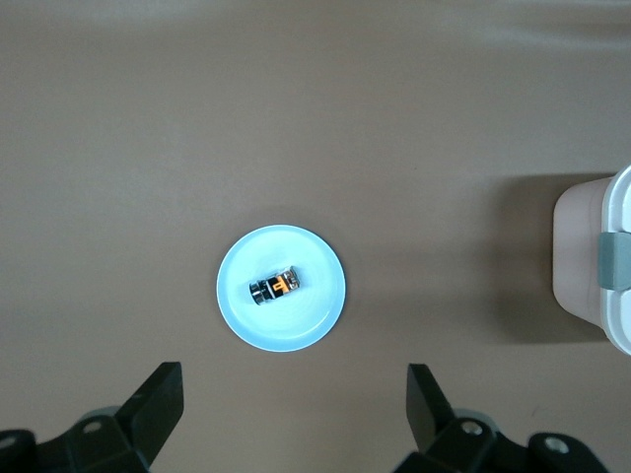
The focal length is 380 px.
gap between jaw tips and the orange switch at (275, 286), in centimetres? No need to be exact.
Answer: 37 cm
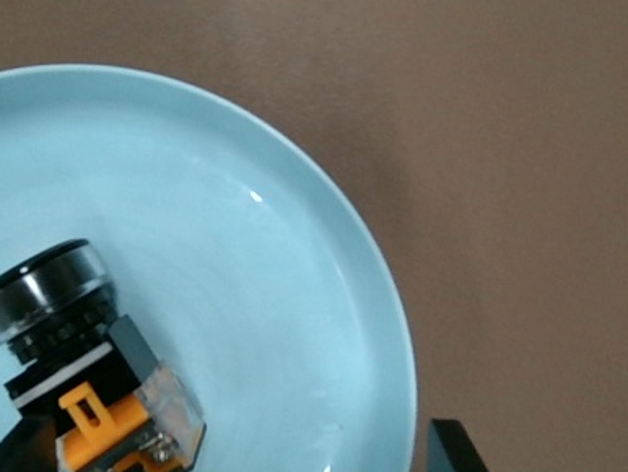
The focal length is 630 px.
gap between jaw tips and the small black-and-orange plastic switch at (90, 388), in centimetres? No need to be exact.
Answer: 4 cm
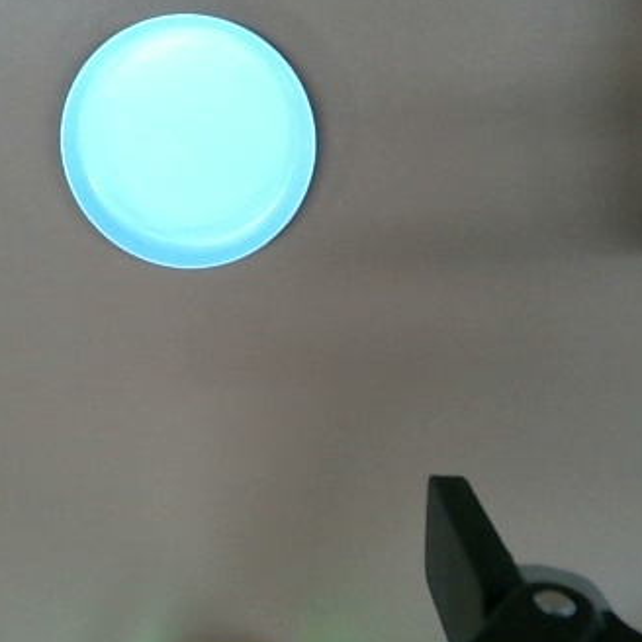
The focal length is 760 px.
gap between jaw tips and the blue plate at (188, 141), in centimetres? No need to be exact.
Answer: 42 cm
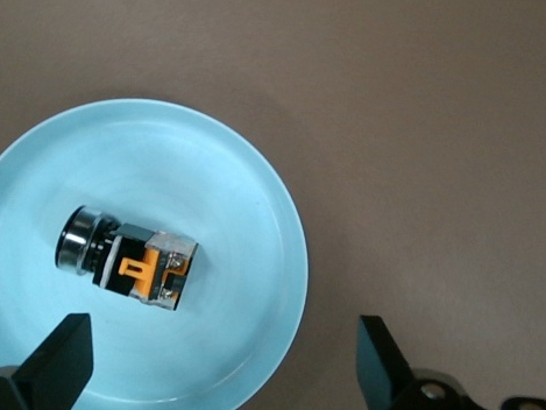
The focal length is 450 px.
gap between jaw tips and the orange switch, in centimetres? No need to be exact.
Answer: 8 cm
